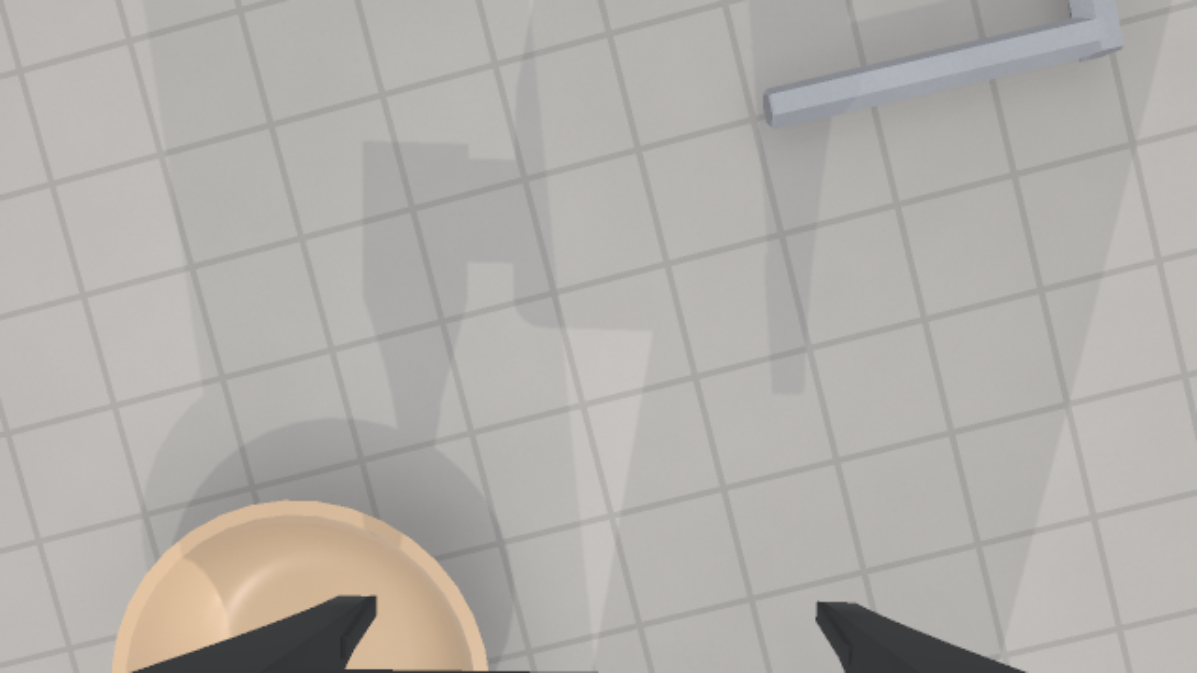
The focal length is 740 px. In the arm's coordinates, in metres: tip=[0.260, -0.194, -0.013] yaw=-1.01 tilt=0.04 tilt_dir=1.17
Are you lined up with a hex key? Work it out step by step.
Hex key: pixel (949, 66)
Going straight down, the gripper lands at: (599, 560)
Error right in the picture ≈ 0.072 m
Error up in the picture ≈ 0.107 m
Picture right, in the arm's axes = (cos(yaw), sin(yaw)) = (cos(-1.01), sin(-1.01)) = (0.532, -0.847)
Picture up, in the arm's axes = (-sin(yaw), cos(yaw)) = (0.847, 0.532)
Move = error right × picture right + error up × picture up = 0.072 × (0.532, -0.847) + 0.107 × (0.847, 0.532) = (0.129, -0.004) m
New position = tip + move = (0.260, -0.194) + (0.129, -0.004) = (0.389, -0.198) m
Distance to move = √(0.129² + (-0.004)²) = 0.129 m
Lined up (within 0.02 m)? 0.129 ≥ 0.02, so no
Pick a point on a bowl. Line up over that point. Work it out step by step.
Bowl: pixel (294, 574)
Going straight down, the gripper lands at: (599, 560)
Error right in the picture ≈ -0.068 m
Error up in the picture ≈ -0.003 m
Picture right, in the arm's axes = (cos(yaw), sin(yaw)) = (cos(-1.01), sin(-1.01)) = (0.532, -0.847)
Picture up, in the arm's axes = (-sin(yaw), cos(yaw)) = (0.847, 0.532)
Move = error right × picture right + error up × picture up = -0.068 × (0.532, -0.847) + (-0.003) × (0.847, 0.532) = (-0.039, 0.056) m
New position = tip + move = (0.260, -0.194) + (-0.039, 0.056) = (0.221, -0.138) m
Distance to move = √((-0.039)² + 0.056²) = 0.068 m
Already lined up (within 0.02 m)? 0.068 ≥ 0.02, so no
